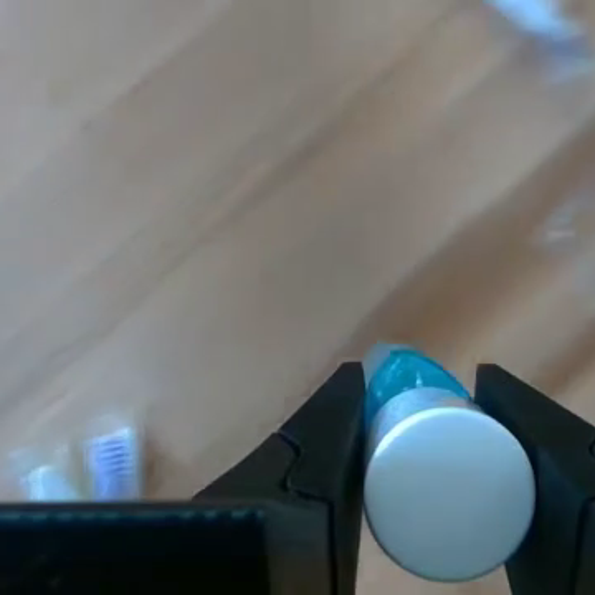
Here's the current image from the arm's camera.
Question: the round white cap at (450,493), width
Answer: Approximately 2.2 cm.

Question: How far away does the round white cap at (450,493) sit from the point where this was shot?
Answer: Approximately 6.8 cm.

